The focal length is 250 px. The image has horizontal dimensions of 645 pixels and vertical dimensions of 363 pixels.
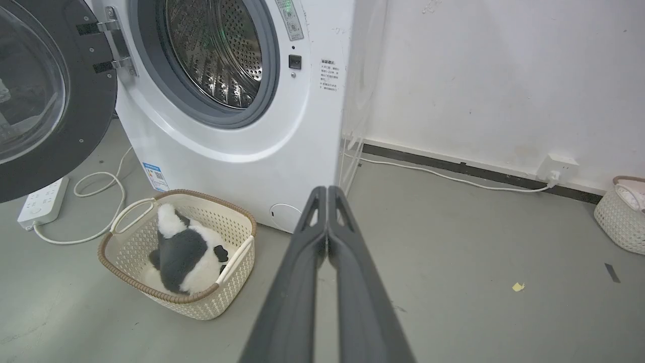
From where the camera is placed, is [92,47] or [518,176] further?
[518,176]

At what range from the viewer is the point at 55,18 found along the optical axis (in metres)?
0.409

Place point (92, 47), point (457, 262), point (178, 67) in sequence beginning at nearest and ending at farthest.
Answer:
1. point (92, 47)
2. point (178, 67)
3. point (457, 262)

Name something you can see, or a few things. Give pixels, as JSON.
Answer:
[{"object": "power strip", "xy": [43, 201]}]

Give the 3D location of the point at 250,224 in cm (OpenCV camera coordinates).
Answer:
(-16.8, 10.9, 58.8)

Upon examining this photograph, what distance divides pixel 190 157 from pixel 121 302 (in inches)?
14.90

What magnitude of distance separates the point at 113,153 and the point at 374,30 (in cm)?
113.0

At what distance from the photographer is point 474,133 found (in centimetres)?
89.2

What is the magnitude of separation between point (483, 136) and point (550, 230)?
377mm

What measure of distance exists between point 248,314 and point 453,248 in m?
0.588

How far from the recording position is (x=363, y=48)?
1.488 ft

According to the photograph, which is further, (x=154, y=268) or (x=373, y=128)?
(x=373, y=128)

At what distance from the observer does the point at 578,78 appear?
0.698 m

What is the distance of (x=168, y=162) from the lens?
27.25 inches

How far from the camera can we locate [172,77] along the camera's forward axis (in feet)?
1.891

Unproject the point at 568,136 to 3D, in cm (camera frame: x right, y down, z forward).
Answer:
(82.9, -14.1, 79.5)

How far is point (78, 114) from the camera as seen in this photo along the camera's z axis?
1.626ft

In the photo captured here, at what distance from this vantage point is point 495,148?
899mm
